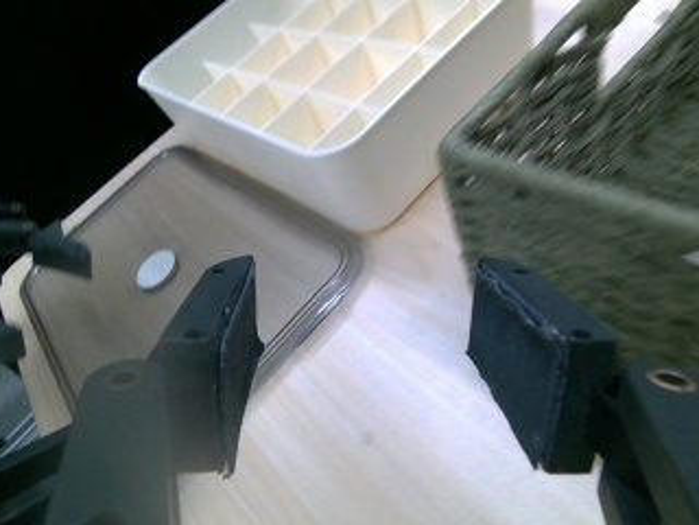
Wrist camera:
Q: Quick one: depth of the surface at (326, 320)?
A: 0.279 metres.
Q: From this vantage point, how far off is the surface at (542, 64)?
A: 0.171 metres.
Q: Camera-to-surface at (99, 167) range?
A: 1.209 metres.
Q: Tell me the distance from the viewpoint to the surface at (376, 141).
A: 0.253 metres.
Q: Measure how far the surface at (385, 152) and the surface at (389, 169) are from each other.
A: 0.014 metres.
